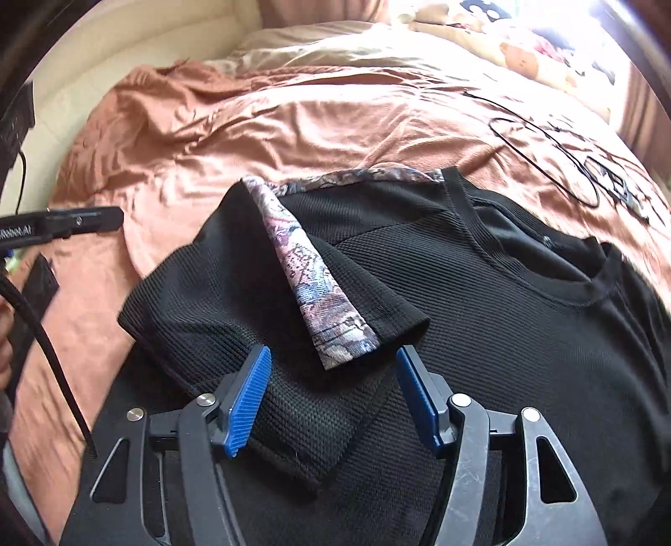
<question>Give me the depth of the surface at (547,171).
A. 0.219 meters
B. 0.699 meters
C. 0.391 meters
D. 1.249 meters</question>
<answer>A.</answer>
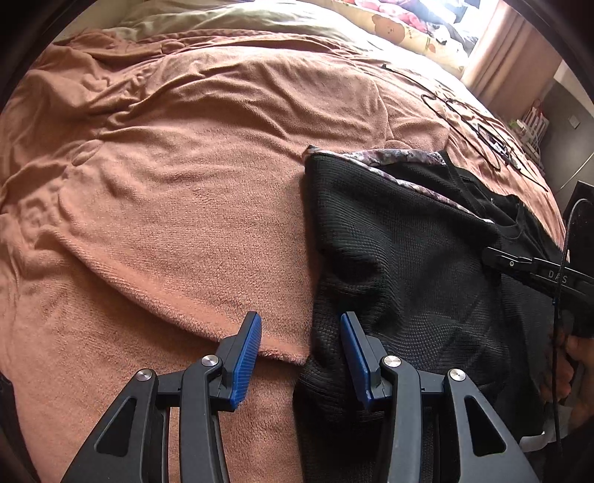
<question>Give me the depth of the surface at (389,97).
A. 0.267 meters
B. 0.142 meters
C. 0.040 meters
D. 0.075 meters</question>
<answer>A.</answer>
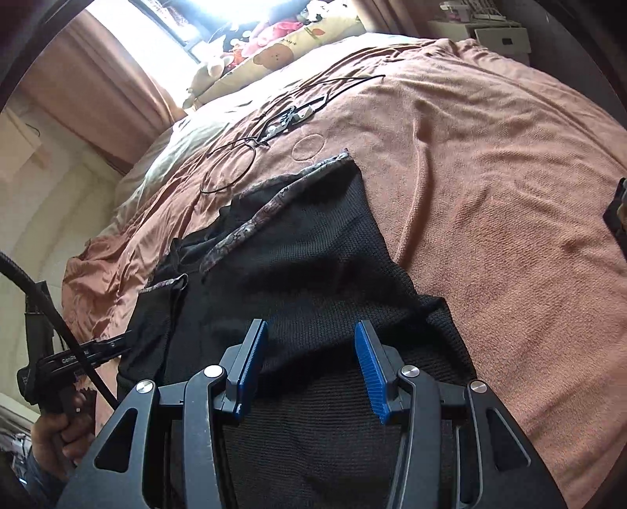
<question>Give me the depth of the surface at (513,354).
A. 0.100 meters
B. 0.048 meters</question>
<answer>A.</answer>
